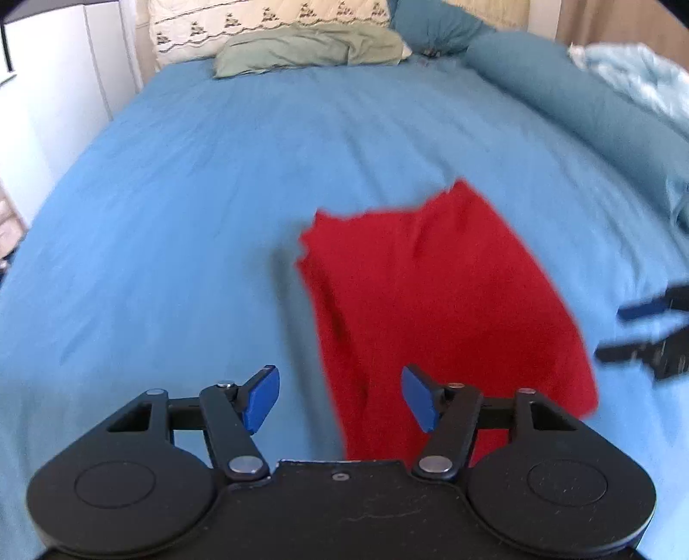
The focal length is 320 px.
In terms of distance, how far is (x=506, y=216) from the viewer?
349 mm

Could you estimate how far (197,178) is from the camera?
38.8cm

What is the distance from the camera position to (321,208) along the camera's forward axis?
13.51 inches

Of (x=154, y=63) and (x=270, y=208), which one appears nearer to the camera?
(x=270, y=208)

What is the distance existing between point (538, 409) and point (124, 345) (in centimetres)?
29.4

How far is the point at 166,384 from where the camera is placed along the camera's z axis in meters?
0.216

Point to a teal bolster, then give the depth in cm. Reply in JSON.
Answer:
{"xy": [572, 99], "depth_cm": 50.7}

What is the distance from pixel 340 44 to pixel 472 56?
0.446m

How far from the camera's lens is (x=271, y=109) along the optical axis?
54.6 cm

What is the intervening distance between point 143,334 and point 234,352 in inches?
3.58

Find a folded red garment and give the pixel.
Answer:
(439, 300)

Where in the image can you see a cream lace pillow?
[267, 17]

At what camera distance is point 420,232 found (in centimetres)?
30.9

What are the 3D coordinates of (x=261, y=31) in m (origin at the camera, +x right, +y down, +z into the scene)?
(-0.281, -0.928, 0.790)

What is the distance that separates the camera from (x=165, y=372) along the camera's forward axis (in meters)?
0.222

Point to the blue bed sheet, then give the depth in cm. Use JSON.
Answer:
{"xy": [172, 215], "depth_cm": 33.8}

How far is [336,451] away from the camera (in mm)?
195

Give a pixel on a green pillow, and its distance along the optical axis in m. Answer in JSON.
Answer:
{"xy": [311, 49], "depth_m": 0.773}

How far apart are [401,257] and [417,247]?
0.023m

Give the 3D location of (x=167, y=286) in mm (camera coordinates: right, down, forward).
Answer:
(-166, -14, 273)

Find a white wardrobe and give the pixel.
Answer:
(56, 86)

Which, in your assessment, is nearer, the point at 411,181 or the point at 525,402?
the point at 525,402

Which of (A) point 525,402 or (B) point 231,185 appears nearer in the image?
(A) point 525,402
